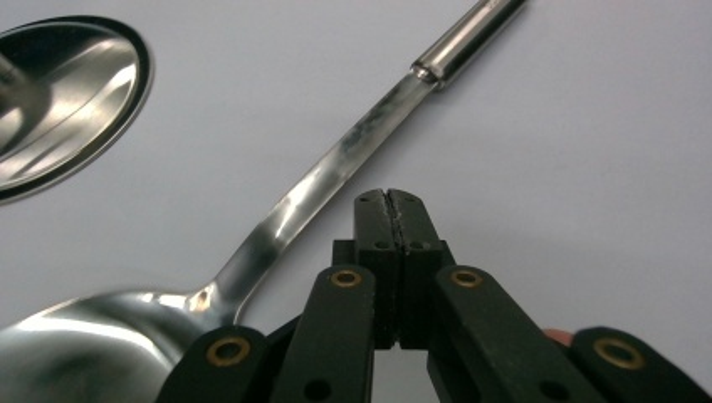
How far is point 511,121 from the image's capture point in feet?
0.58

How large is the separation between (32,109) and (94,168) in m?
0.07

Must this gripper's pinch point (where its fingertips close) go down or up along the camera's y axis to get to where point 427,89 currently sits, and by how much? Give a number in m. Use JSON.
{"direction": "up", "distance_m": 0.062}

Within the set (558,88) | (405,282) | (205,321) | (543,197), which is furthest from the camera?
(558,88)

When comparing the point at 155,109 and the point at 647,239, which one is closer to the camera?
the point at 647,239

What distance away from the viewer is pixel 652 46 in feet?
0.64

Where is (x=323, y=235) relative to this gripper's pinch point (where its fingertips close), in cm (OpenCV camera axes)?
(-2.3, 0.8, 4.4)

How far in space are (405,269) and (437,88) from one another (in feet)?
0.44

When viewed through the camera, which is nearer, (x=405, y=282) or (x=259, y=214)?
(x=405, y=282)

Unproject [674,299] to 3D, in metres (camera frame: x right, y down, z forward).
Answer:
(0.117, 0.036, 0.133)

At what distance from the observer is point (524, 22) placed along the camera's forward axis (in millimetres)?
210

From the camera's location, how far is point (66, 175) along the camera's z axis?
0.18 meters

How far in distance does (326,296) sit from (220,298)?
89 millimetres

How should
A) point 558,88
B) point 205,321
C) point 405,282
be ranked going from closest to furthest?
point 405,282 < point 205,321 < point 558,88

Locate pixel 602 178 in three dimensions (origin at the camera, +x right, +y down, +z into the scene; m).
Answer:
(0.108, -0.010, 0.159)

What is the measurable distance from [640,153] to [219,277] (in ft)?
0.62

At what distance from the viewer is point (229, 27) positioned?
0.23 meters

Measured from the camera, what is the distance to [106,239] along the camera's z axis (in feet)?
0.54

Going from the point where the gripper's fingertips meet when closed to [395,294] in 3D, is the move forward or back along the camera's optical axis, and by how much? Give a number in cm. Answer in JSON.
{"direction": "back", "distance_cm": 3.3}

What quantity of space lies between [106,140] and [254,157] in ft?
0.28

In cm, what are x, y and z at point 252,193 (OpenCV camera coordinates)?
(-4.7, -0.3, 16.9)

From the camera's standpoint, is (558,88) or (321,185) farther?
(558,88)

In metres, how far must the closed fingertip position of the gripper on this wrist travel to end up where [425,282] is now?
0.04

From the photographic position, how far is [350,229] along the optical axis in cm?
15.7

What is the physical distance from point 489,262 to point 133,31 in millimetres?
255

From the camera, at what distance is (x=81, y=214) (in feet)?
0.56

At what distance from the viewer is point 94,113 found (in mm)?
203
